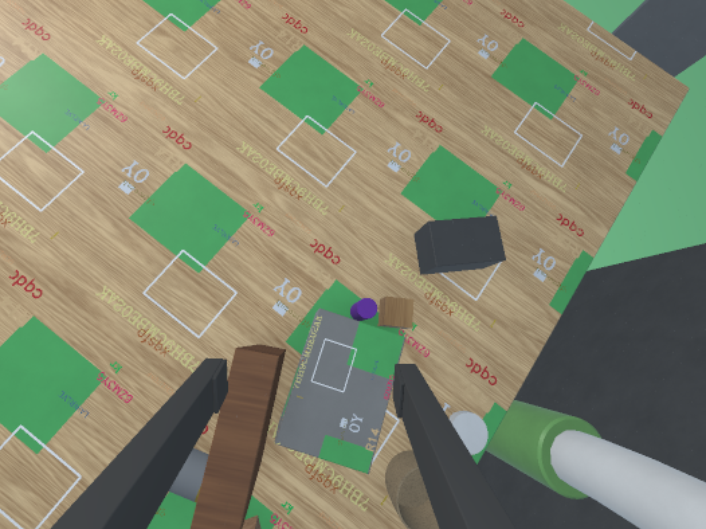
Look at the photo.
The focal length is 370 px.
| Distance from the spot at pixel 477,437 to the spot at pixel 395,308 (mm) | 180 millimeters |
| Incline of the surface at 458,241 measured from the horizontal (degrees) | 0° |
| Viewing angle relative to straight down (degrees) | 14° |
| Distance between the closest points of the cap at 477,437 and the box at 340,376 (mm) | 100 millimeters |
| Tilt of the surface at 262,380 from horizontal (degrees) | 0° |
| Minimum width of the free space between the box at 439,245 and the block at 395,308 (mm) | 41 millimeters |
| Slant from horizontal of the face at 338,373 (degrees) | 0° |
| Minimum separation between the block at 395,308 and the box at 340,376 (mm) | 10 millimeters |
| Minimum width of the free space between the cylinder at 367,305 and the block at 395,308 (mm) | 13 millimeters |
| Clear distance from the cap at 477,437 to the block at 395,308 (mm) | 117 millimeters |
